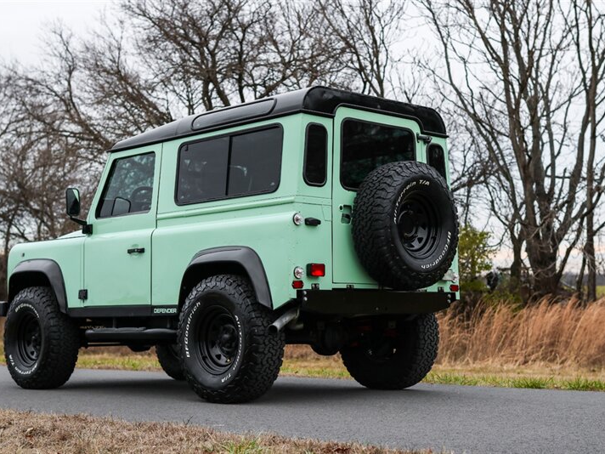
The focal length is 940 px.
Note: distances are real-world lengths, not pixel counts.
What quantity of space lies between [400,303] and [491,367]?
5.01 metres

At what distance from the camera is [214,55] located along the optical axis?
22766mm

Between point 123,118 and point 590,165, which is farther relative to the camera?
point 123,118

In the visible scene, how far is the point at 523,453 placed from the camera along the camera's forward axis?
5.29 metres

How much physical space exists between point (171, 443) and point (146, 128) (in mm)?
17723

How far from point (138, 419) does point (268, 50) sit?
16.7m

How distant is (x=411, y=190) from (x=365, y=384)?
259 centimetres

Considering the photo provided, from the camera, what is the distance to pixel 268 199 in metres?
8.21

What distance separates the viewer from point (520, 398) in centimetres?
843

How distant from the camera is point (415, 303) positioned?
28.4ft

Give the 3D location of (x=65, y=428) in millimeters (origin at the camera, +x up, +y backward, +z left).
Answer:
(-1337, -6219, 1574)

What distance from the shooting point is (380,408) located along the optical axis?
771 centimetres

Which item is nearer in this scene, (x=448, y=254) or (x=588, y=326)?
(x=448, y=254)

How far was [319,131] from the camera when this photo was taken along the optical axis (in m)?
8.24

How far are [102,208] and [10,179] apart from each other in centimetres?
2326

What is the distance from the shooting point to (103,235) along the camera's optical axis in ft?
33.0

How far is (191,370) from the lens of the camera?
8.46 m

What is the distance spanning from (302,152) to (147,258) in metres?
2.19

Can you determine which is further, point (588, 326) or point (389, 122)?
point (588, 326)

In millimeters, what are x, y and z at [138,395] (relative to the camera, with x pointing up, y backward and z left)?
(-1681, -9324, 1639)

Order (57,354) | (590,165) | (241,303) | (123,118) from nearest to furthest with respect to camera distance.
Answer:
(241,303) < (57,354) < (590,165) < (123,118)

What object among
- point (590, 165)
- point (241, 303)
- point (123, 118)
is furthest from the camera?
point (123, 118)

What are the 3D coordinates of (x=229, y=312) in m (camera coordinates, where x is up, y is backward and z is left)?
(-0.75, -8.21, 0.64)
